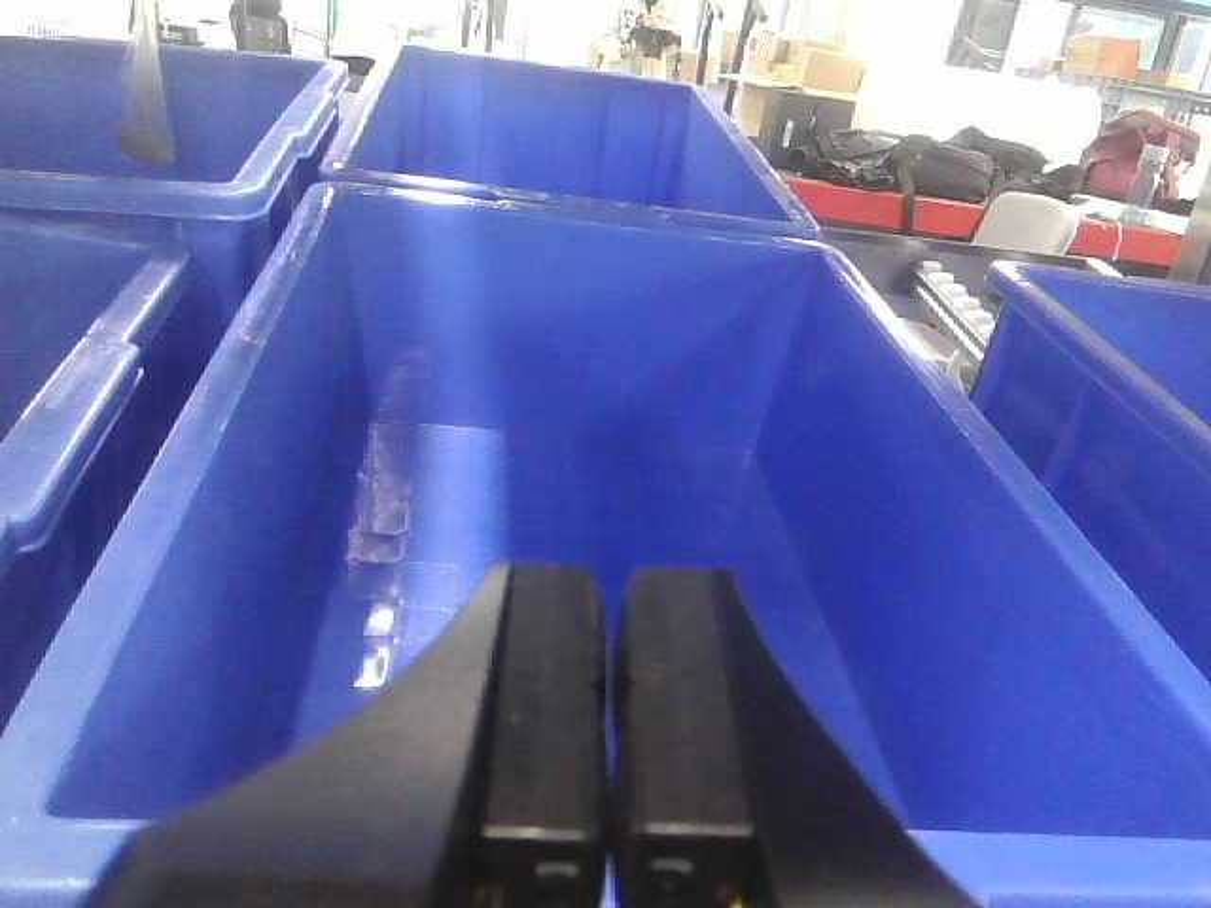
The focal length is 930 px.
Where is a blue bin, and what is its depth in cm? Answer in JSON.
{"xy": [485, 127], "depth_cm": 104.8}
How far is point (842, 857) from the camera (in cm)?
6.7
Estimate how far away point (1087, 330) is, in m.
0.570
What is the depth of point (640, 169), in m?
1.076
